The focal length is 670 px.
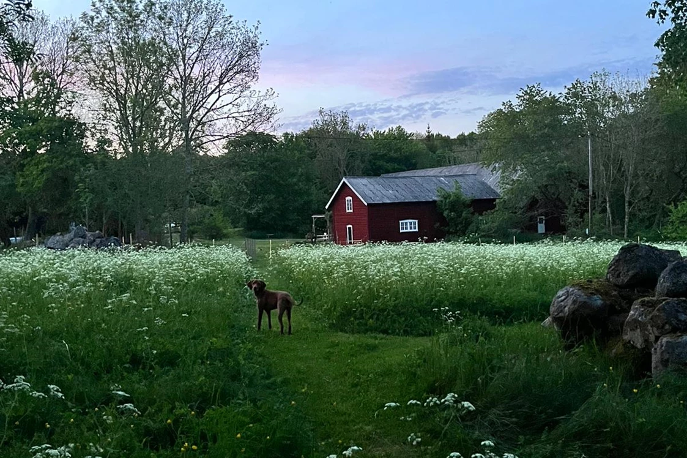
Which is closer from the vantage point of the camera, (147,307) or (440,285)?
(147,307)

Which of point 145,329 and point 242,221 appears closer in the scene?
point 145,329

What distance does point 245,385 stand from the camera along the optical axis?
7.53 metres

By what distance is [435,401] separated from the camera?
6.93 m

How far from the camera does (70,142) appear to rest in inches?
1618

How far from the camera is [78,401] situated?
6.83m

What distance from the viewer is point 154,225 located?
3659 cm

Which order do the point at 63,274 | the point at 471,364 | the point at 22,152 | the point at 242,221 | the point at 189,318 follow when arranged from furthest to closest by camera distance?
the point at 242,221 → the point at 22,152 → the point at 63,274 → the point at 189,318 → the point at 471,364

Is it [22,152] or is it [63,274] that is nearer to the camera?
[63,274]

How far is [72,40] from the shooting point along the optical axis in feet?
130

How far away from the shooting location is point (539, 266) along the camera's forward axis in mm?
17734

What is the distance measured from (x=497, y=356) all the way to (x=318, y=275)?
932cm

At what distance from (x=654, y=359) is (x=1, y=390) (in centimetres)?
697

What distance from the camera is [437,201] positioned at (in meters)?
47.7

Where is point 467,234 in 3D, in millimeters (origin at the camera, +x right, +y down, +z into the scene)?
(8249, 347, 44938)

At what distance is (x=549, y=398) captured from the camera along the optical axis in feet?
22.7

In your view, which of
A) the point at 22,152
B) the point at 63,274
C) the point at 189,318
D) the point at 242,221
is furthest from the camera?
the point at 242,221

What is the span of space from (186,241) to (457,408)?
3763cm

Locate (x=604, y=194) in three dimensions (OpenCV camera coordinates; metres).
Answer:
(17.63, -2.34, 45.53)

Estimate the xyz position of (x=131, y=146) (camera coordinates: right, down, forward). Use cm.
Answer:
(-1175, -457, 3738)

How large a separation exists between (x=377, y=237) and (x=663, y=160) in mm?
19488

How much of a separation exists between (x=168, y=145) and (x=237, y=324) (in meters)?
29.6

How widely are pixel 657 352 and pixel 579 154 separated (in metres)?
40.3
